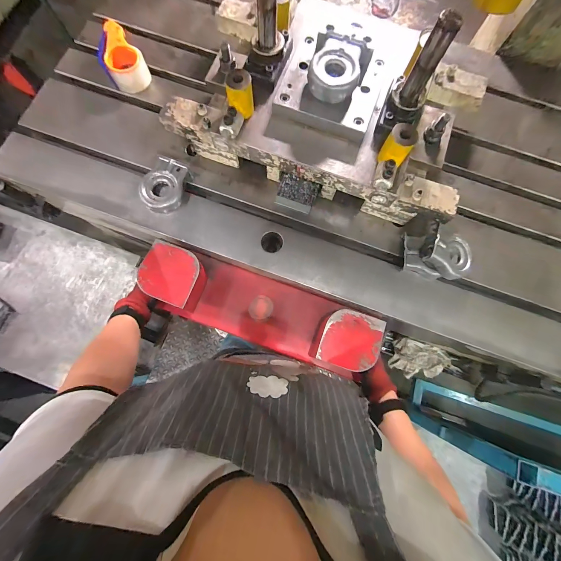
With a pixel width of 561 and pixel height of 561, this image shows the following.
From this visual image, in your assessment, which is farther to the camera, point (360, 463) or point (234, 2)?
point (234, 2)

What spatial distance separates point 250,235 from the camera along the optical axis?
2.069 ft

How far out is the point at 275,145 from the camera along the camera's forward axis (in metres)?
0.562

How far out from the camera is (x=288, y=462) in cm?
21.1

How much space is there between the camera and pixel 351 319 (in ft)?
1.822

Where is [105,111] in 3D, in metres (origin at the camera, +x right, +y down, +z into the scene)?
(-0.474, -0.459, 0.724)

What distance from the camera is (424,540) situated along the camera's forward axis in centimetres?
19.3

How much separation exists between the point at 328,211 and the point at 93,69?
0.801m

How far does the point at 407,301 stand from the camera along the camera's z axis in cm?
60.8

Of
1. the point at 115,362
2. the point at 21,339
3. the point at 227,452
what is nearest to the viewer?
the point at 227,452

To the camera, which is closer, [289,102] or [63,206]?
[289,102]

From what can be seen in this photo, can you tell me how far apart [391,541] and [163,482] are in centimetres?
15.9

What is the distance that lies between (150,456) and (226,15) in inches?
35.15

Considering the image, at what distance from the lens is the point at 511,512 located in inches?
32.20

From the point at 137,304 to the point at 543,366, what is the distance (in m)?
0.874

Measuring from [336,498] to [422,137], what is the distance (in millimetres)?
686

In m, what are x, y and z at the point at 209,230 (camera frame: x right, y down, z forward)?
(-0.170, -0.118, 0.638)

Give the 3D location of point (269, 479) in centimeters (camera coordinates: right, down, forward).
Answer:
(-0.8, 14.8, 19.8)

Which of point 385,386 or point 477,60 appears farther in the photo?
point 477,60

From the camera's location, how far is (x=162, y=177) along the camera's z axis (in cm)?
62.1

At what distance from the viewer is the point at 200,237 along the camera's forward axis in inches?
24.99

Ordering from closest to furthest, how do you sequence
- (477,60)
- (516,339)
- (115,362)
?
(115,362) < (516,339) < (477,60)

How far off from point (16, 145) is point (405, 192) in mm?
934
